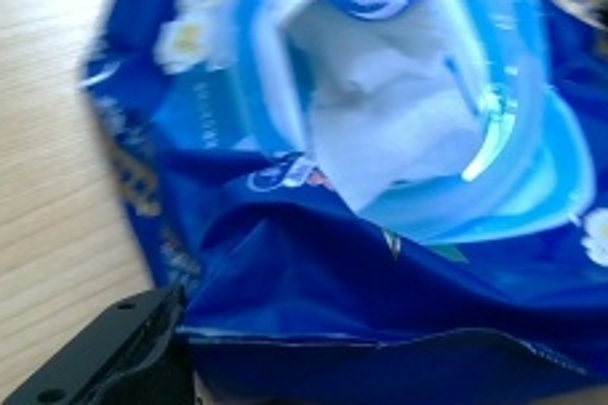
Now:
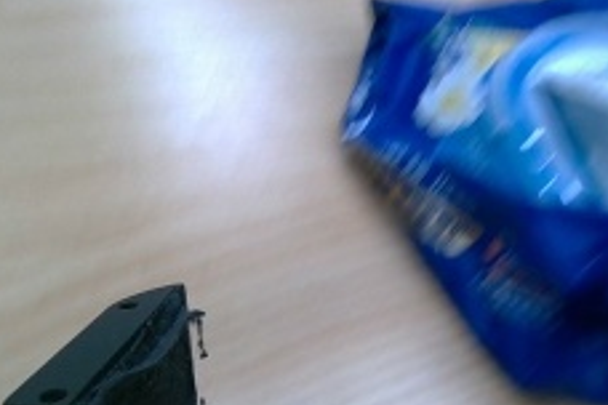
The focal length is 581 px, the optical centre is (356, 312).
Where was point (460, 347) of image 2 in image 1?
hidden
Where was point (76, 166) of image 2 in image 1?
out of view
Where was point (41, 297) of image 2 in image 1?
out of view
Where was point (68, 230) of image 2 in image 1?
out of view
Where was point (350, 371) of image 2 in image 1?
out of view
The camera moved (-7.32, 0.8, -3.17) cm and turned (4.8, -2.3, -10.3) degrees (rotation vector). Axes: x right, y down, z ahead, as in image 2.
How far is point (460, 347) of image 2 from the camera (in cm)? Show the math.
In image 1: hidden, so can't triangulate
Depth by eye ≈ 17.0 cm
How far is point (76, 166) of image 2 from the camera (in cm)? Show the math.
In image 1: out of view, so can't triangulate
Depth by eye ≈ 19.2 cm
